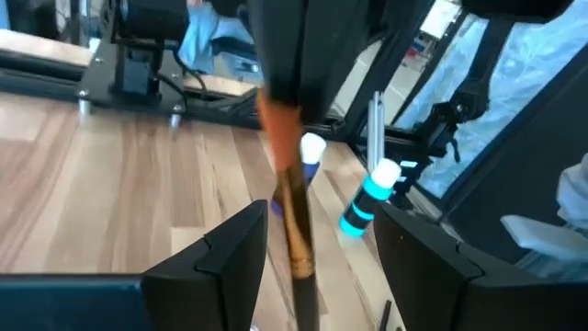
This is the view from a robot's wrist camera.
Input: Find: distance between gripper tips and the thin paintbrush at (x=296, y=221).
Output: 1.5 inches.
